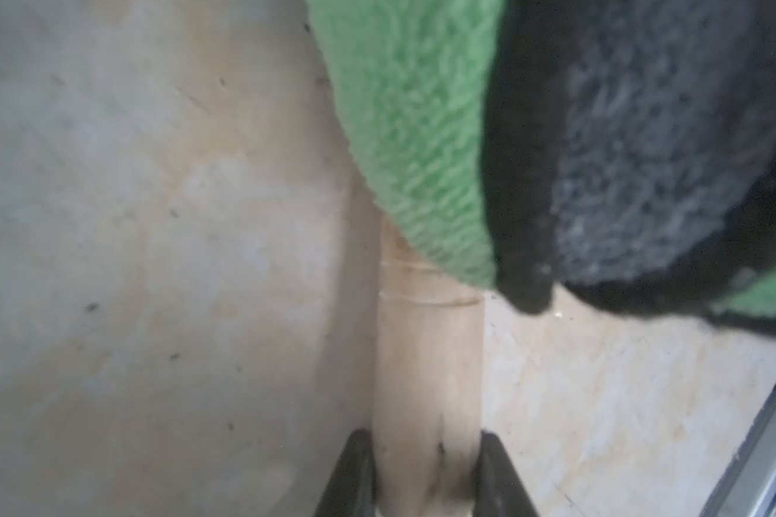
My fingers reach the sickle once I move 3mm right, 28mm up and 8mm back.
